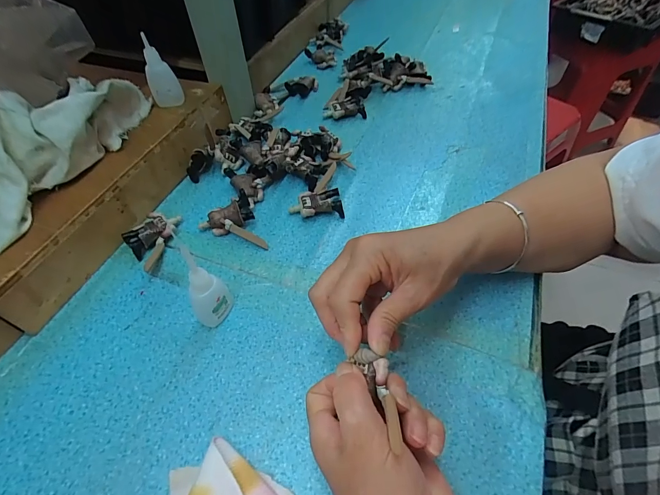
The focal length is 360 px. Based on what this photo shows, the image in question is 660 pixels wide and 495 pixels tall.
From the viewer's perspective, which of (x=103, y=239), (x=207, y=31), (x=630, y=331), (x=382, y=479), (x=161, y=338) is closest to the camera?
(x=382, y=479)

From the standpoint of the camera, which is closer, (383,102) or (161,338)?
(161,338)

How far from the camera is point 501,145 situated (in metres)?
0.477

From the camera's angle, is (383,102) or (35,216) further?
(383,102)

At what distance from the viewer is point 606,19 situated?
1.220 metres

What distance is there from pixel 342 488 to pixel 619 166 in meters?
0.348

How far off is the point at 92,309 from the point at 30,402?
0.084m

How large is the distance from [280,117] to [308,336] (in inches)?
13.29

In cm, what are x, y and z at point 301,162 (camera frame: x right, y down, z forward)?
(-3.6, -10.4, 43.4)

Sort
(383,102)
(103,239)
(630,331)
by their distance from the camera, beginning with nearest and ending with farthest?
(630,331) < (103,239) < (383,102)

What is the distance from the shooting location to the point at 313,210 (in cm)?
38.2

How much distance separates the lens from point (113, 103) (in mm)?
390

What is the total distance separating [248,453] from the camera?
0.259m

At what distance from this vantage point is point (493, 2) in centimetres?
86.4

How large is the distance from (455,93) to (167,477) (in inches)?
23.42

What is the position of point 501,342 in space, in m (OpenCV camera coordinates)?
(0.147, 0.081, 0.309)

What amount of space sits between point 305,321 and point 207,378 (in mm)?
93

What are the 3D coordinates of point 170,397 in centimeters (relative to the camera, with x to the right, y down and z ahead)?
(-12.7, 11.9, 28.3)

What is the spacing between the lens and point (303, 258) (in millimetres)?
364

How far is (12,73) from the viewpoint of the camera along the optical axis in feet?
1.093

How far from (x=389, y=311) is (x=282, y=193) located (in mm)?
231

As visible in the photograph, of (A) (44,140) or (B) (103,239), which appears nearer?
(A) (44,140)

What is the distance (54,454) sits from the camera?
259 mm
